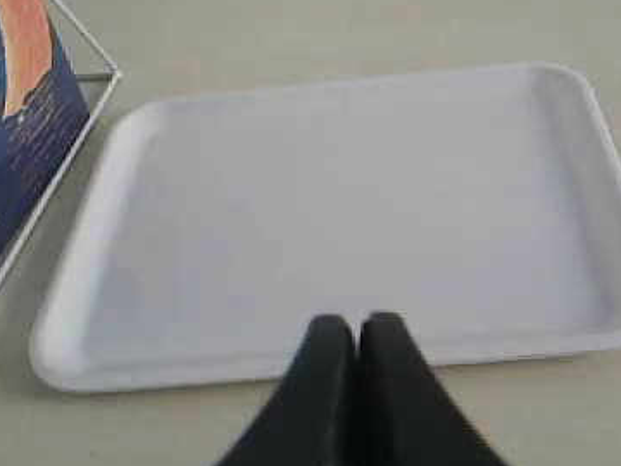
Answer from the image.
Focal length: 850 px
**Question:** ok so the surface at (473, 316) and the surface at (50, 35), which one is further away from the camera in this shot
Answer in a sentence.
**Answer:** Of the surface at (473, 316) and the surface at (50, 35), the one with the larger depth is the surface at (50, 35).

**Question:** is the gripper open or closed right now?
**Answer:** it looks closed, or very nearly, with the two dark fingers right next to each other.

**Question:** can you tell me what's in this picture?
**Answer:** an empty white tray sits on a pale greyish-beige surface, with dark gripper fingers at the bottom and part of a dark blue and orange item with a white edge at the top left.

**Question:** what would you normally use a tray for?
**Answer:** holding or carrying things

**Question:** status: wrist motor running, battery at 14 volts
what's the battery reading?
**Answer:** 14 volts

